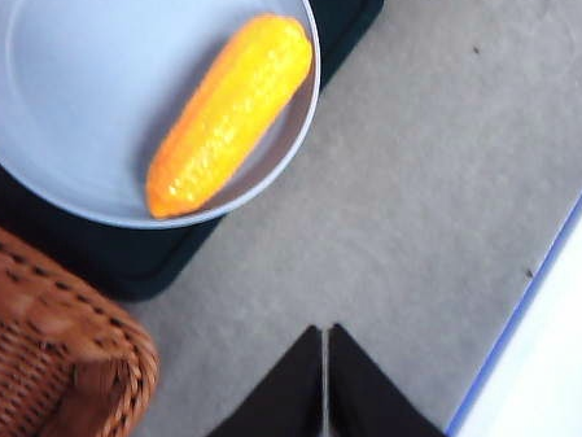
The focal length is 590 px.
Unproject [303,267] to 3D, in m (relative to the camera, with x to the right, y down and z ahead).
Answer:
(0.008, 0.031, 0.377)

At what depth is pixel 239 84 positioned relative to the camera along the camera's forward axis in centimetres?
32.9

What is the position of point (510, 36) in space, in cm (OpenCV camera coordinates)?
(16.3, -13.5, 42.6)

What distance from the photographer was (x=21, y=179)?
313mm

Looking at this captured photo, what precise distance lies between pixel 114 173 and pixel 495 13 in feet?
0.962

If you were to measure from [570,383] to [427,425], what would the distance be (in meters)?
0.387

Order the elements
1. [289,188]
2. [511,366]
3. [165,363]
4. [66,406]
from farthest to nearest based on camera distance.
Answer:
1. [511,366]
2. [289,188]
3. [165,363]
4. [66,406]

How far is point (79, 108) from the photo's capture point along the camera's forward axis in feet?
1.153

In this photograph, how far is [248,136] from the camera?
335 millimetres

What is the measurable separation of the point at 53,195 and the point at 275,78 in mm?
135

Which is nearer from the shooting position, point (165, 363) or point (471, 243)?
point (165, 363)

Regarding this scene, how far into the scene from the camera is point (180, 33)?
0.370 m

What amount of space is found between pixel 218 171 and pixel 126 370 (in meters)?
0.113

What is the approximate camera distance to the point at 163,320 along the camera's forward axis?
1.166 feet

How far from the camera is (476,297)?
1.322 ft

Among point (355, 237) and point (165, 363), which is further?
point (355, 237)

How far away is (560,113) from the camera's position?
1.412 ft

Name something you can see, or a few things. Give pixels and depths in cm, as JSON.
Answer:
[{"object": "plate", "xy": [57, 43], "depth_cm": 35.3}]
